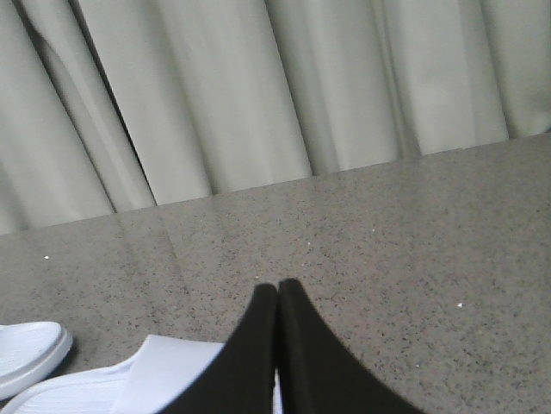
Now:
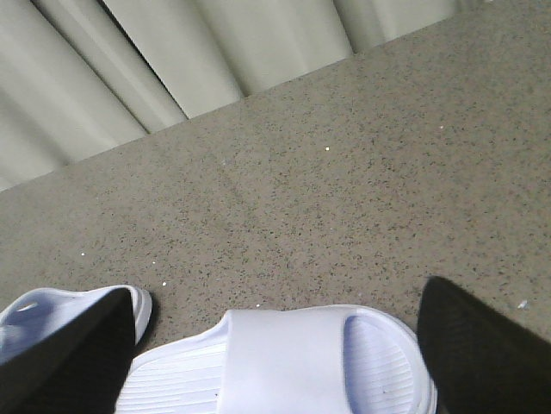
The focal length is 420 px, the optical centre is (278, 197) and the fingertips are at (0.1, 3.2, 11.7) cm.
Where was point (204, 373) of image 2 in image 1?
[106, 403]
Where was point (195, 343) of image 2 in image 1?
[106, 375]
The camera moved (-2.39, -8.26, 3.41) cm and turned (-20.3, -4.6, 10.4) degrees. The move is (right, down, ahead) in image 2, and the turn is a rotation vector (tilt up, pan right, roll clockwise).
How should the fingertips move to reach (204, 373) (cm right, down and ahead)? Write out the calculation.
In image 1: (106, 403)
Lens distortion: small
Without the rotation = (106, 403) rotated by (20.3, 4.6, -10.4) degrees = (182, 258)
Parallax in y = 258 - 373 = -115 px
Pixels from centre = 258 - 197 = 61 px
Depth = (focal length * move down - pixels from centre * move ahead) / parallax = (420 * (-8.26) - 61 * 3.41) / (-115) = (-3469.2 - 208.01) / (-115) = -3677.21 / (-115) = 32.0 cm
Right of the camera = (x - centre x) * depth / focal length = (204 - 278) * 32.0 / 420 = -5.6 cm
Down from the camera = (y - centre y) * depth / focal length = (373 - 197) * 32.0 / 420 = 13.4 cm
Offset = (right, down, depth) - fingertips = (-5.6, 13.4, 32.0) - (0.1, 3.2, 11.7) = (-5.7, 10.2, 20.3) cm
Between the fingers? no
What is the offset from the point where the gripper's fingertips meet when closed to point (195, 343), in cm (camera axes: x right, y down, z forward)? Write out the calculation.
In image 1: (106, 375)
Lens distortion: small
Without the rotation = (106, 375) rotated by (20.3, 4.6, -10.4) degrees = (175, 236)
Parallax in y = 236 - 343 = -107 px
Pixels from centre = 236 - 197 = 39 px
Depth = (focal length * move down - pixels from centre * move ahead) / parallax = (420 * (-8.26) - 39 * 3.41) / (-107) = (-3469.2 - 132.99) / (-107) = -3602.19 / (-107) = 33.7 cm
Right of the camera: about -6.6 cm
Down from the camera: about 11.5 cm
Offset = (right, down, depth) - fingertips = (-6.6, 11.5, 33.7) - (0.1, 3.2, 11.7) = (-6.7, 8.3, 22.0) cm
Between the fingers? no
